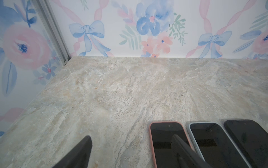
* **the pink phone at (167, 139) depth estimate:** 181 mm
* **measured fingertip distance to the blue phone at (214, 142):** 191 mm
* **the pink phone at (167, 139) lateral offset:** 71 mm to the right
